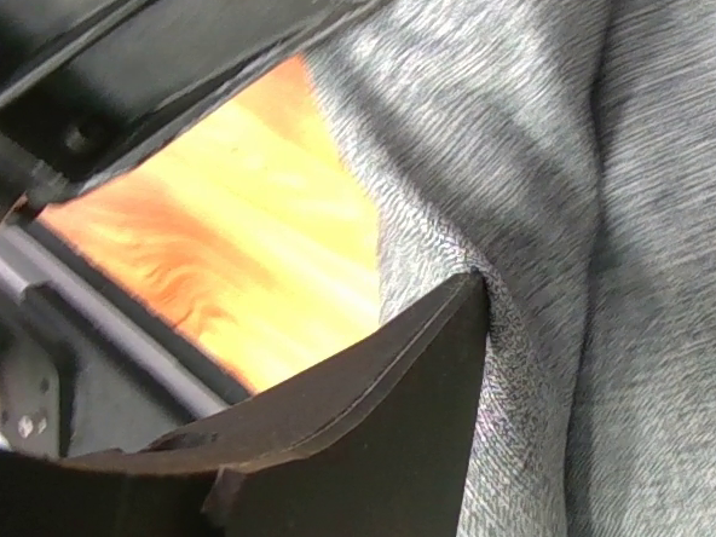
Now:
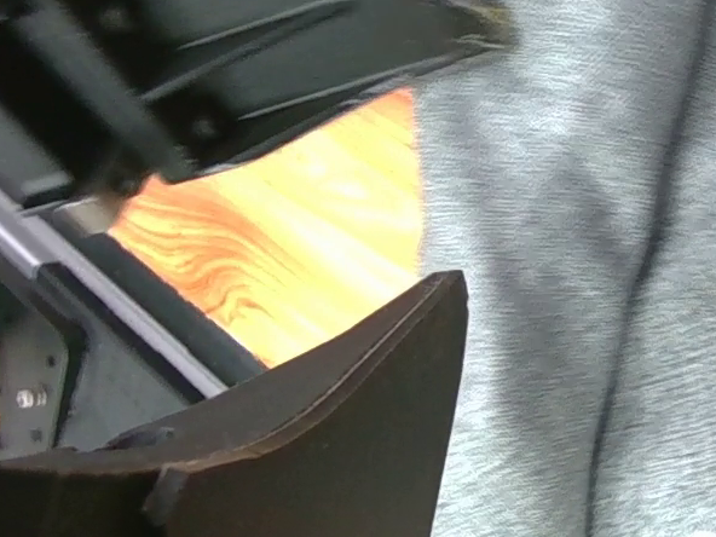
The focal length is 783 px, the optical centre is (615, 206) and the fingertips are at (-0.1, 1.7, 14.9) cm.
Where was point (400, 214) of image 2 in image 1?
[344, 202]
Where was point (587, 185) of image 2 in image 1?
[518, 144]
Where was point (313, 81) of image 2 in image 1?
[181, 67]
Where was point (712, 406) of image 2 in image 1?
[681, 428]
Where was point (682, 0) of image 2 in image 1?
out of view
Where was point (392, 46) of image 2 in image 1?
[253, 14]
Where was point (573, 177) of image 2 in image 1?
[501, 136]
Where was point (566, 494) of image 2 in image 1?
[545, 511]
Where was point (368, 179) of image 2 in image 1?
[305, 165]
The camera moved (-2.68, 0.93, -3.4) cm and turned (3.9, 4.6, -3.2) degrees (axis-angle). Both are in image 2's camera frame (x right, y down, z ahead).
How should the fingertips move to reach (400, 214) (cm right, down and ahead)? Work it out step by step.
Same point in image 1: (344, 202)
Lens distortion: small
Without the rotation = (344, 202) rotated by (-3.9, -4.6, 3.2) degrees = (270, 239)
Disparity in x = 270 - 400 = -130 px
Pixels from centre = 270 - 615 = -345 px
Depth = (focal length · move right - pixels from centre · move ahead) / disparity = (783 · (-2.68) - (-345) · (-3.4)) / (-130) = (-2098.44 - 1173) / (-130) = -3271.44 / (-130) = 25.2 cm
Right of the camera = (x - centre x) · depth / focal length = (400 - 615) · 25.2 / 783 = -6.9 cm
Down from the camera = (y - centre y) · depth / focal length = (214 - 206) · 25.2 / 783 = 0.3 cm
Offset = (right, down, depth) - fingertips = (-6.9, 0.3, 25.2) - (-0.1, 1.7, 14.9) = (-6.8, -1.4, 10.3) cm
Between the fingers? no
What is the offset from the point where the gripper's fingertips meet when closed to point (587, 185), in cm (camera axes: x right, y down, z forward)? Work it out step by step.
Same point in image 1: (518, 144)
Lens distortion: small
Without the rotation = (518, 144) rotated by (-3.9, -4.6, 3.2) degrees = (456, 190)
Disparity in x = 456 - 587 = -131 px
Pixels from centre = 456 - 615 = -159 px
Depth = (focal length · move right - pixels from centre · move ahead) / disparity = (783 · (-2.68) - (-159) · (-3.4)) / (-131) = (-2098.44 - 540.6) / (-131) = -2639.04 / (-131) = 20.1 cm
Right of the camera = (x - centre x) · depth / focal length = (587 - 615) · 20.1 / 783 = -0.7 cm
Down from the camera = (y - centre y) · depth / focal length = (185 - 206) · 20.1 / 783 = -0.5 cm
Offset = (right, down, depth) - fingertips = (-0.7, -0.5, 20.1) - (-0.1, 1.7, 14.9) = (-0.6, -2.2, 5.2) cm
Between the fingers? no
